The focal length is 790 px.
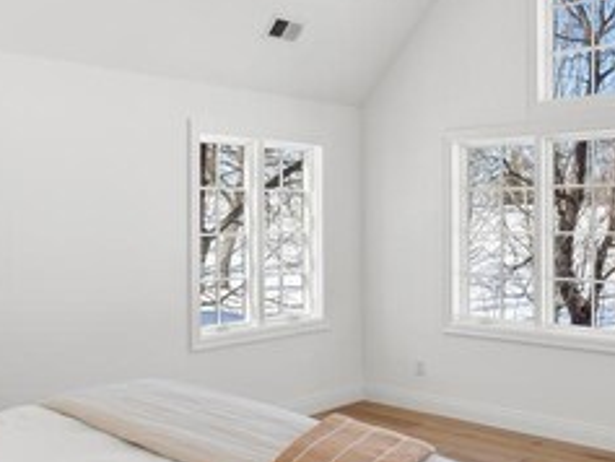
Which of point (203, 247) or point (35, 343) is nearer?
point (35, 343)

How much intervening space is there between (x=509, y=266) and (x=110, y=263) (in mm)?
2466

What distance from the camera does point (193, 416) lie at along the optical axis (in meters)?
2.74

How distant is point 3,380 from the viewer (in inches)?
162

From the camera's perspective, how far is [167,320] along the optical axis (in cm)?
476

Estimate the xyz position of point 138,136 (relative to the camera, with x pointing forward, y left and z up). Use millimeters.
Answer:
(4605, 946, 549)

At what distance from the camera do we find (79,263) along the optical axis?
173 inches

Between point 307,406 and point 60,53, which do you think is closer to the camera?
point 60,53

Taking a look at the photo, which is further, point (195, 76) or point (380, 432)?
point (195, 76)

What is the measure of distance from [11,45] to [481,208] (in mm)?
2992

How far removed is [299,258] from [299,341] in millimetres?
566

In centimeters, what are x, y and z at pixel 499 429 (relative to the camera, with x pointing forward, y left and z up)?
(495, -121, -123)

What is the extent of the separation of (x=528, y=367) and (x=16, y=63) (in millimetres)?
3369

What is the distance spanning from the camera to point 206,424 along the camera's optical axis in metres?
2.66

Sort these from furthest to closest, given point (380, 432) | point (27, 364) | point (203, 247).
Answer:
point (203, 247)
point (27, 364)
point (380, 432)

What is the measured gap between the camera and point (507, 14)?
192 inches

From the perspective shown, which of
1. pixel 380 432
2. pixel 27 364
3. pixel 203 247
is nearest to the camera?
pixel 380 432

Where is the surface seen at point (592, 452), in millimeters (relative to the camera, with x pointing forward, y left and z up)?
(4404, -1610, -1238)

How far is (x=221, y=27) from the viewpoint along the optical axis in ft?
14.8

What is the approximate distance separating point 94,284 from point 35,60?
48.0 inches

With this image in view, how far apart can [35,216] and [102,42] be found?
3.20 feet

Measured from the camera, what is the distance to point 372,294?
5772mm

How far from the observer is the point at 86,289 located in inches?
174
